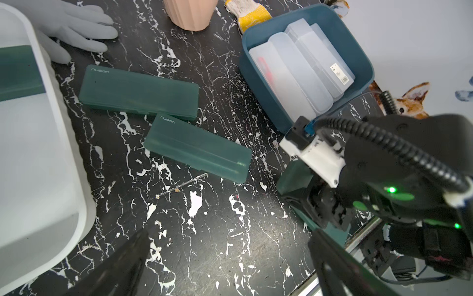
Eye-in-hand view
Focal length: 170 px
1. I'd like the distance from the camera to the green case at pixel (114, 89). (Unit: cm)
29.0 centimetres.
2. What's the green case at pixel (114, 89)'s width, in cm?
7.2 centimetres.
